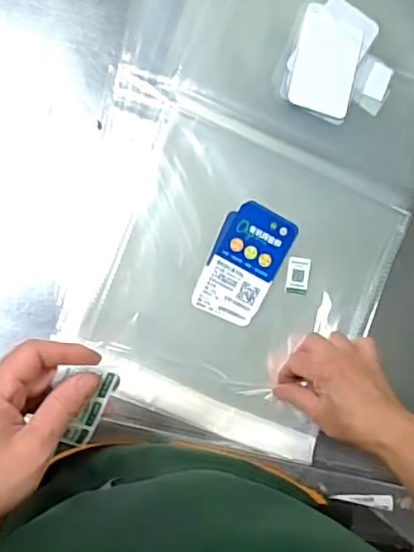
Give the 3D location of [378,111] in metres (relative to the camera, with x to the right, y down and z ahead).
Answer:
(0.172, -0.165, 0.544)

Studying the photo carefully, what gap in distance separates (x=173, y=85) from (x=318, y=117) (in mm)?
144

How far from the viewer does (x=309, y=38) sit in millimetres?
543

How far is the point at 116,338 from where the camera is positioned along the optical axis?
49.7 cm

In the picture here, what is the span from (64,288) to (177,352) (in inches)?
4.68

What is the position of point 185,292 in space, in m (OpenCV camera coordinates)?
(-0.020, 0.015, 0.513)

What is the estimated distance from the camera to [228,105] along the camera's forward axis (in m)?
0.53

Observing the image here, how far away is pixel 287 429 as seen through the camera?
0.51 meters

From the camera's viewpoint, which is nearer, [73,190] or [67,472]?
[67,472]

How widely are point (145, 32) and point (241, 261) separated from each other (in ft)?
0.80

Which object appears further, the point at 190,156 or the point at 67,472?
the point at 190,156

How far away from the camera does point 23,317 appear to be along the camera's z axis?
19.36 inches

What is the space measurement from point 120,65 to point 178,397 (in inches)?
12.67

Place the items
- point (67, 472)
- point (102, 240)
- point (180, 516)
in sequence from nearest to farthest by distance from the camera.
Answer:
point (180, 516) < point (67, 472) < point (102, 240)

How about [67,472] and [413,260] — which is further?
[413,260]

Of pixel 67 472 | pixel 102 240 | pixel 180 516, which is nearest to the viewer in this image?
pixel 180 516

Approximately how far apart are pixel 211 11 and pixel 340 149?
0.613ft

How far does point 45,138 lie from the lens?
516mm

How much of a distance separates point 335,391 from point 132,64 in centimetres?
35.9

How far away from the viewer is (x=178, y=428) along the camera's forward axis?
19.37 inches

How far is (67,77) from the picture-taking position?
0.53 m

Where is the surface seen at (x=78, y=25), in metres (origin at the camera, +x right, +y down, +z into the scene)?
(-0.124, -0.243, 0.533)

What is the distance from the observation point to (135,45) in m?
0.53
